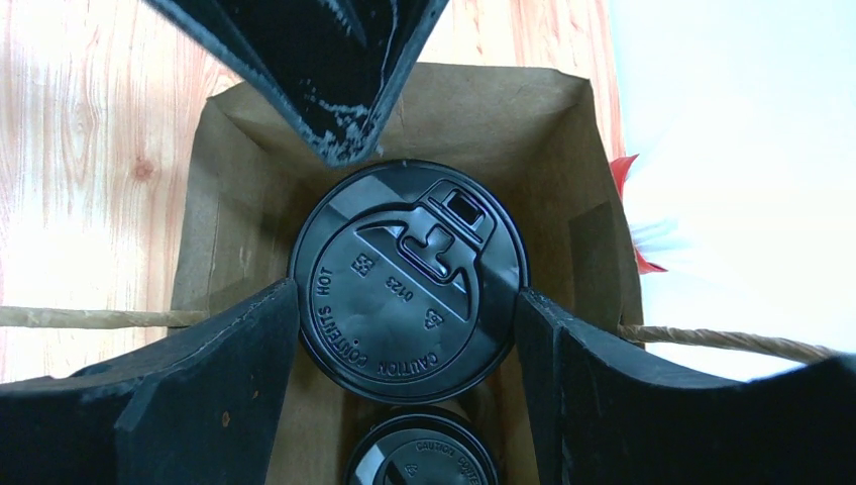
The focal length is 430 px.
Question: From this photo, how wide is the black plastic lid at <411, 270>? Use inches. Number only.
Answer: 3.0

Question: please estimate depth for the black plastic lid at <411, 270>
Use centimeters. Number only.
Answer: 14.9

